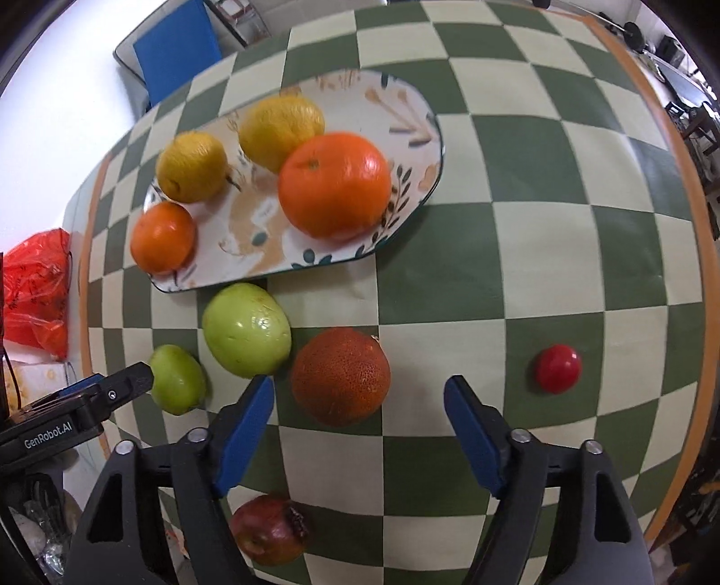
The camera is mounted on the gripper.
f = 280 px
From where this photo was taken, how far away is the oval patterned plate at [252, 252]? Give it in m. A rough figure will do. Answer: The depth is 0.18 meters.
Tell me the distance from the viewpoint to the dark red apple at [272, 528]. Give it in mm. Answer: It's about 145 millimeters away.
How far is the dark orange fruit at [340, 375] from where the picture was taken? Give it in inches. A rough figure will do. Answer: Its depth is about 5 inches.
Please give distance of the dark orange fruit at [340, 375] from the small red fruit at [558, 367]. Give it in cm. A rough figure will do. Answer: Approximately 12 centimeters.
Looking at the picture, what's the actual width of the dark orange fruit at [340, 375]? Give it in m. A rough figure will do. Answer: It measures about 0.05 meters.
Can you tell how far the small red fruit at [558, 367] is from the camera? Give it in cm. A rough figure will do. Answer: Its depth is about 12 centimeters.
